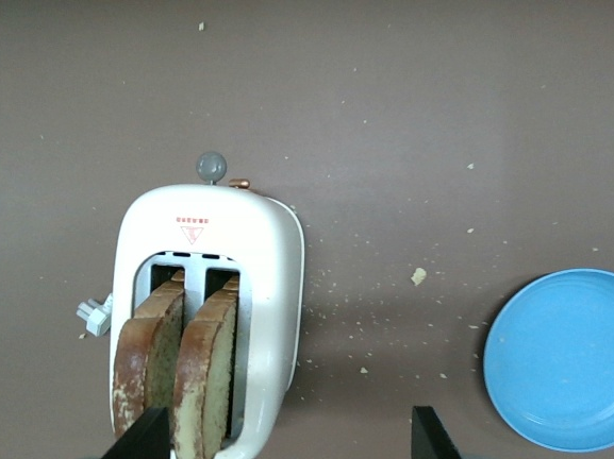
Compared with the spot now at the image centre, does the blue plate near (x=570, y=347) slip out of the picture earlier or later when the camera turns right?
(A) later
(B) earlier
(A)

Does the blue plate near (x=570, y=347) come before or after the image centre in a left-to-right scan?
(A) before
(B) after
(B)

